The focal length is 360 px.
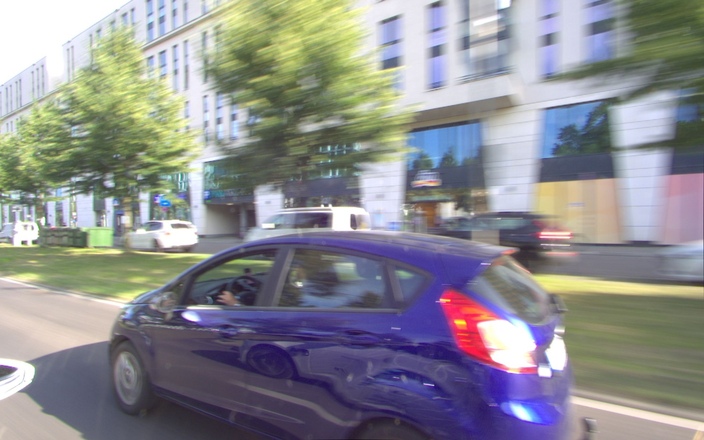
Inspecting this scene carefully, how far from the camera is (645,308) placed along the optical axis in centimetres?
565

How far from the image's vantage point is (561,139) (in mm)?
18484

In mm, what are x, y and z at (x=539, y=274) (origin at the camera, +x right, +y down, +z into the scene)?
(4571, 1111, 8783)

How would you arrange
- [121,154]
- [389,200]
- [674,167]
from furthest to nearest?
[389,200]
[674,167]
[121,154]

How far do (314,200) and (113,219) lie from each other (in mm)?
29282

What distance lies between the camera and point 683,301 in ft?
19.2

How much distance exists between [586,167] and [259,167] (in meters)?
16.6

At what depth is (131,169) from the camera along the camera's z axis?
1602 centimetres

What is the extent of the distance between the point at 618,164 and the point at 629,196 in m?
1.57

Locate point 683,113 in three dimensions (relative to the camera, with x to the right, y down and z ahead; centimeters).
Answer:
(537, -177, 585)

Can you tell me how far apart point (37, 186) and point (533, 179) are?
2873 centimetres

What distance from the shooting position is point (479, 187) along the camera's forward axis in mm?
8795

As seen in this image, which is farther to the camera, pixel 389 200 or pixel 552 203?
pixel 389 200

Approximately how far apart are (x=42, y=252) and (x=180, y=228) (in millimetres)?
6504

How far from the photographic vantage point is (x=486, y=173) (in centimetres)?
861

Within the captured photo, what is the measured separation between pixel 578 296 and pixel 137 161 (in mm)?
18004

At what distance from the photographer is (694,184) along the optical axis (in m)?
15.8

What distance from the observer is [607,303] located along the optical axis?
19.7 feet

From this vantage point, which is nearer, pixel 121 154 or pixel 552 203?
pixel 121 154

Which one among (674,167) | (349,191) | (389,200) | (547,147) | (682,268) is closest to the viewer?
(682,268)

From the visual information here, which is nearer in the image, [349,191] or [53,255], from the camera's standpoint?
[53,255]

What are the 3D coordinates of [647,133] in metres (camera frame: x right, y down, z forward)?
(13.53, -4.10, 16.51)

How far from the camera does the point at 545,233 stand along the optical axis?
28.8 feet
